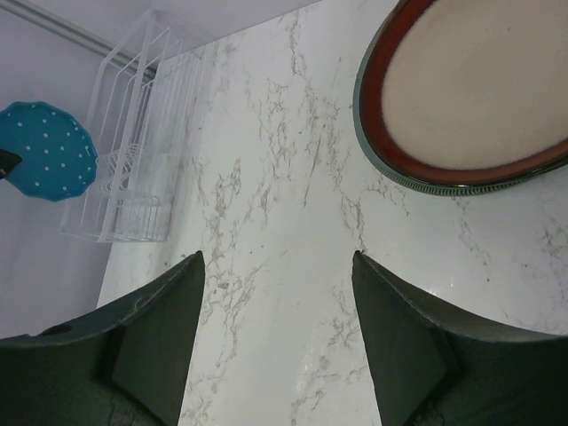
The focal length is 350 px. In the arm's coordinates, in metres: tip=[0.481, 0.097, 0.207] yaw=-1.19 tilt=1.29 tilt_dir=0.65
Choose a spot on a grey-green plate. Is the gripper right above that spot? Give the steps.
Grey-green plate: pixel (425, 185)
Going straight down, the gripper lands at: (440, 292)
Error right in the picture: about 0.017 m (measured in the arm's xy plane; from this camera angle, the point appears left of the landing spot)
Error up in the picture: about 0.075 m
Picture right, in the arm's axes = (cos(yaw), sin(yaw)) = (cos(-1.19), sin(-1.19)) = (0.372, -0.928)
Picture up, in the arm's axes = (-sin(yaw), cos(yaw)) = (0.928, 0.372)
Move = error right * picture right + error up * picture up = 0.017 * (0.372, -0.928) + 0.075 * (0.928, 0.372) = (0.076, 0.012) m
New position = tip + move = (0.481, 0.097) + (0.076, 0.012) = (0.557, 0.109) m
Length of the move = sqrt(0.076^2 + 0.012^2) = 0.077 m
Lined up (within 0.02 m)? 0.077 >= 0.02, so no
